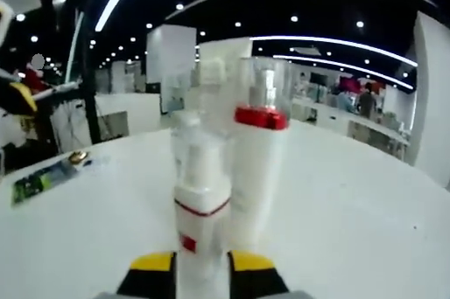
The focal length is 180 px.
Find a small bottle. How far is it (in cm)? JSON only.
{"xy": [202, 191], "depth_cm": 8.9}
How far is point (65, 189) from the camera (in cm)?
24.9
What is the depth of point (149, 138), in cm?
47.5
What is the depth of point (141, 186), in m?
0.269
